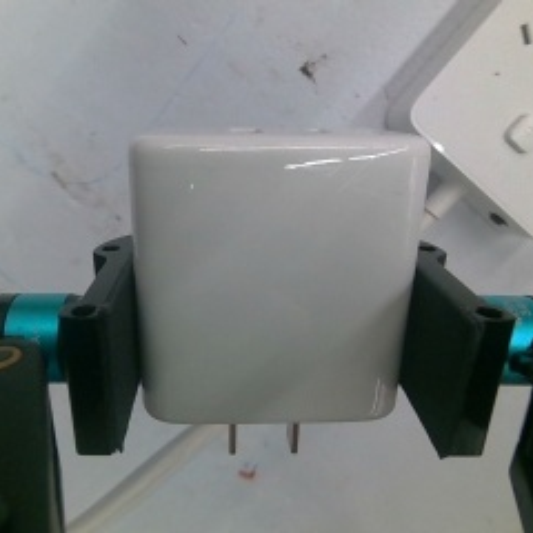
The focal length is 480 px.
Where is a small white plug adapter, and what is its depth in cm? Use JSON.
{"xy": [276, 216], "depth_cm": 8.1}
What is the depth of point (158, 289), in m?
0.085
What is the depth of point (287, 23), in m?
0.211
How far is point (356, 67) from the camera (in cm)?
21.4
